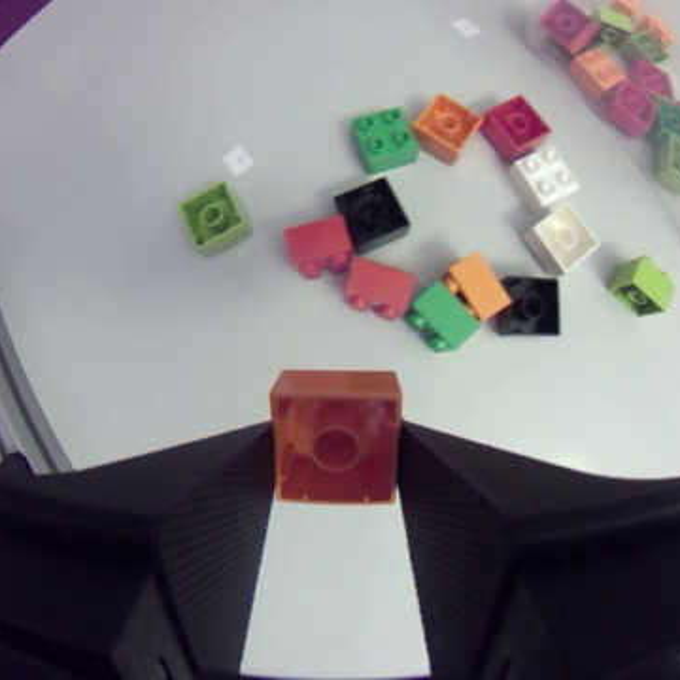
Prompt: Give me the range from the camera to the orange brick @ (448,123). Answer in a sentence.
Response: The camera is separated from the orange brick @ (448,123) by 235 mm.

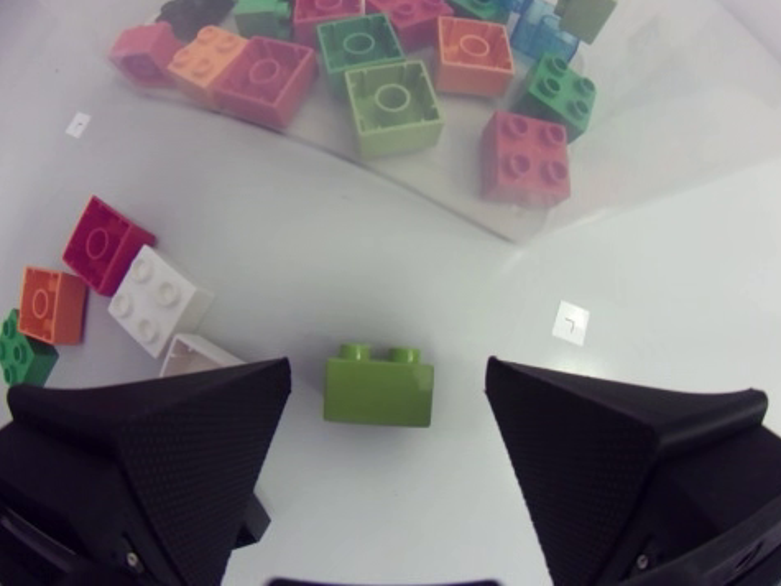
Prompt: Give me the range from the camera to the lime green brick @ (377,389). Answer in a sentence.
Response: The camera is separated from the lime green brick @ (377,389) by 104 mm.

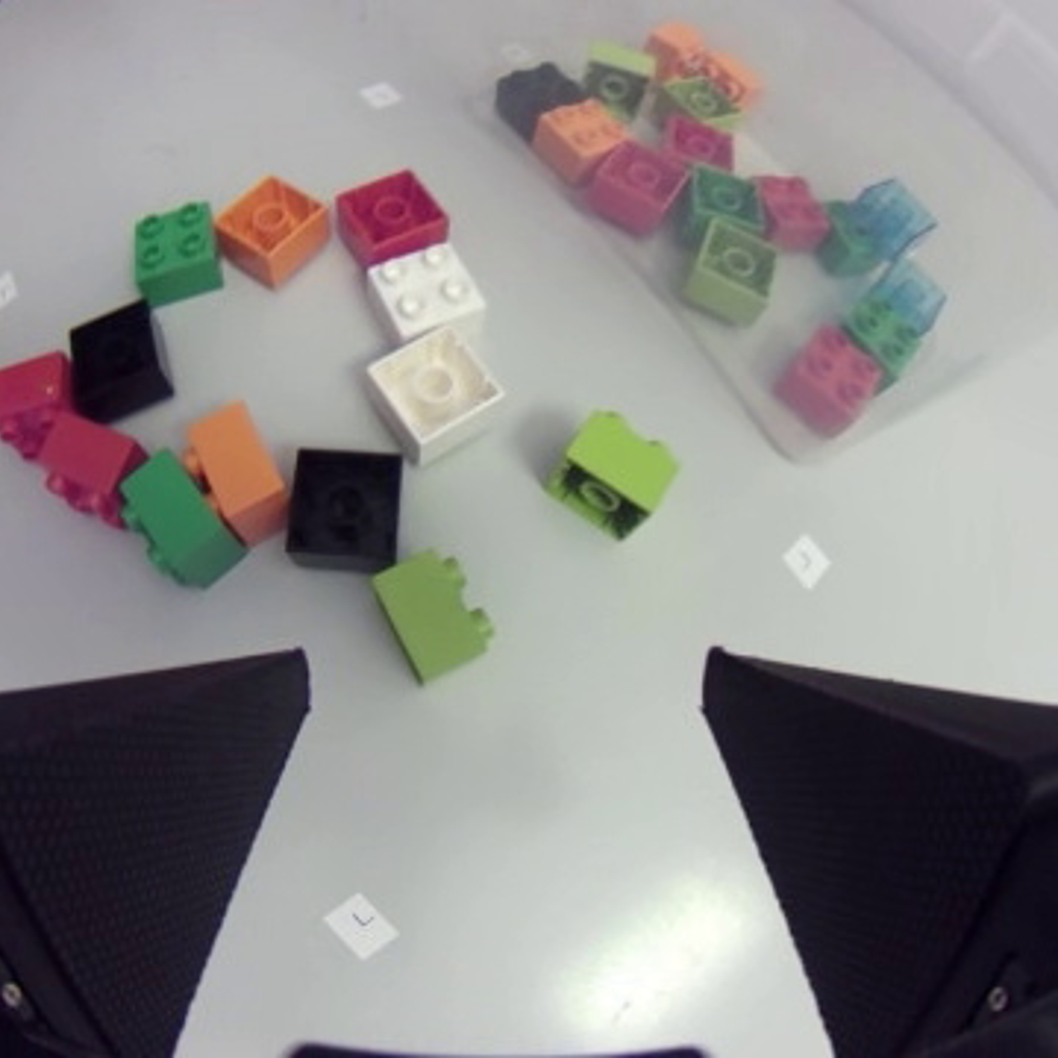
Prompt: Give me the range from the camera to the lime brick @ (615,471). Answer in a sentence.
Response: The camera is separated from the lime brick @ (615,471) by 193 mm.

